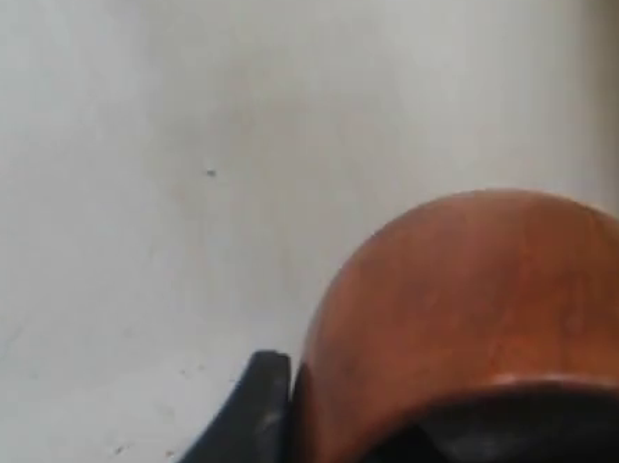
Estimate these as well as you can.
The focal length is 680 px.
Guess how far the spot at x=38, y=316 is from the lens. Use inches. 6.8 in
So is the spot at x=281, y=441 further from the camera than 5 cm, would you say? yep
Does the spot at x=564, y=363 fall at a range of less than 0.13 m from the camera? yep
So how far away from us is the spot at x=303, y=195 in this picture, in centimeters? 18.8 cm
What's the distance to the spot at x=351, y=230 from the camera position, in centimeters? 19.5 cm
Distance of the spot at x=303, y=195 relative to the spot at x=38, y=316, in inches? 2.9 in
